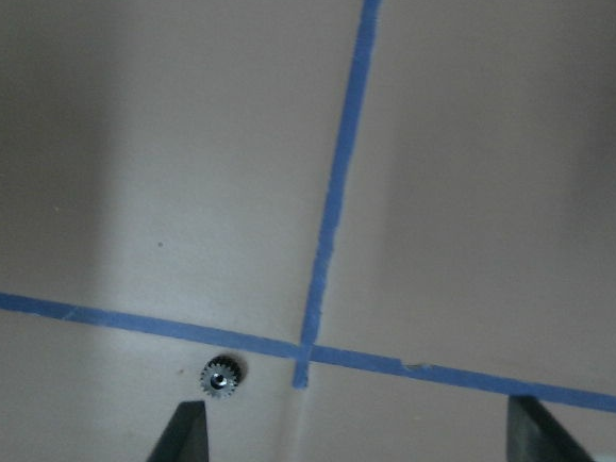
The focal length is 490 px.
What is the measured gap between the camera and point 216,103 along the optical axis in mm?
269

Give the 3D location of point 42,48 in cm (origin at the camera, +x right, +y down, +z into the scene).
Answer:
(-14.6, -10.0, 27.3)

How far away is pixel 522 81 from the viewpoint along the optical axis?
0.838 ft

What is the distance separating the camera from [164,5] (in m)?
0.264

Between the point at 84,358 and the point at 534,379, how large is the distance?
26.2 centimetres

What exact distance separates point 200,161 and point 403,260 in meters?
0.126

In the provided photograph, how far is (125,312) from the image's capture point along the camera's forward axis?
289 mm

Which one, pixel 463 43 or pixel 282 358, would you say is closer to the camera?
pixel 463 43

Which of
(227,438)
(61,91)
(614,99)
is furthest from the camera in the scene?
(227,438)

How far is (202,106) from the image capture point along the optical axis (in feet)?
0.886

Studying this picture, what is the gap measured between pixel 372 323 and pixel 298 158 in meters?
0.102

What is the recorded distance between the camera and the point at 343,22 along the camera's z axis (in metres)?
0.258

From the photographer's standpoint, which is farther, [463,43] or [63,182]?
[63,182]

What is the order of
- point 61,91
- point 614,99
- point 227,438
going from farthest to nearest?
point 227,438 > point 61,91 > point 614,99

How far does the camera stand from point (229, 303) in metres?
0.284

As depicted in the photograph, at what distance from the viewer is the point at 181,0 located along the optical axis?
26.3cm

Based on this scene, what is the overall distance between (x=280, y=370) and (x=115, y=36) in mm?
207

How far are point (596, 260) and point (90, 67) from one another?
0.296 metres

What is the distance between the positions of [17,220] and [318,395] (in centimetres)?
20.1

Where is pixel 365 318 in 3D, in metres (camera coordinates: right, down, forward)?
(0.033, 0.050, 0.279)

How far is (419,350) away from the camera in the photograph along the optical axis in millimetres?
279

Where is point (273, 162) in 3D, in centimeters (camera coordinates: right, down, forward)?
(-1.9, -3.8, 27.1)

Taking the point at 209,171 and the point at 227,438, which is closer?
the point at 209,171
